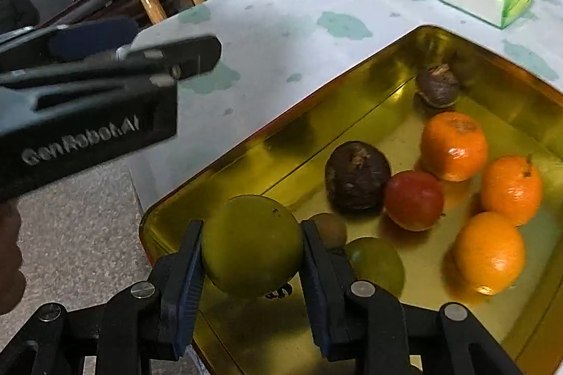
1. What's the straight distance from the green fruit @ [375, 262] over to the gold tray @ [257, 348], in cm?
7.1 centimeters
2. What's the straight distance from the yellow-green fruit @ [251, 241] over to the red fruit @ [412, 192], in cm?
9.1 centimeters
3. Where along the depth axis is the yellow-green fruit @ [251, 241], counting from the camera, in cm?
9.4 centimeters
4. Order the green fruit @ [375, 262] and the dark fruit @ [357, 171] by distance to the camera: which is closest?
The green fruit
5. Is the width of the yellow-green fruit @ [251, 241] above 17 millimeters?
Yes
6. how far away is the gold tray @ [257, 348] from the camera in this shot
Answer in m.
0.133 meters
